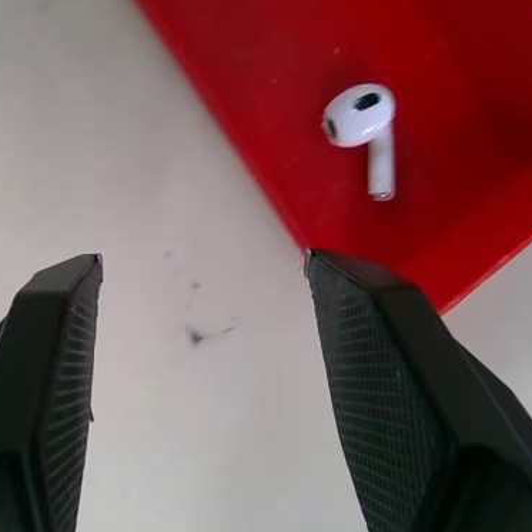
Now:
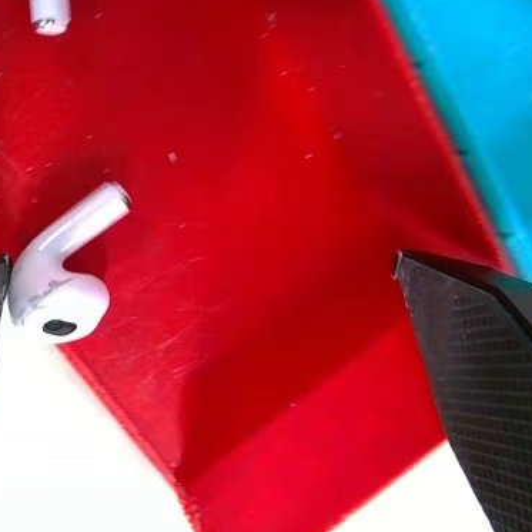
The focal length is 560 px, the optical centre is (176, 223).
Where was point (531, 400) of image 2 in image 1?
on the gripper
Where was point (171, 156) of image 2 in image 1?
[339, 53]
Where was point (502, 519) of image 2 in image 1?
on the gripper
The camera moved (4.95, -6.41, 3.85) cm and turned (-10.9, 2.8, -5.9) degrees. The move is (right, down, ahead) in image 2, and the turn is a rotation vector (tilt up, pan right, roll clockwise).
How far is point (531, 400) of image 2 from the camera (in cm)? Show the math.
Match in image 1: it moves with the camera, so can't triangulate
Depth by eye ≈ 6.5 cm
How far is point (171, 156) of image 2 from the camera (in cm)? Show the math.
Match in image 1: (339, 53)
Lens distortion: small
With the camera's turn undone = (339, 53) rotated by (10.9, -2.8, 5.9) degrees = (344, -50)
Disparity in y = -50 - 156 = -206 px
Pixels from centre = -50 - 223 = -273 px
Depth = (focal length * move down - pixels from centre * move ahead) / disparity = (560 * (-6.41) - (-273) * 3.85) / (-206) = (-3589.6 - (-1051.05)) / (-206) = -2538.55 / (-206) = 12.3 cm
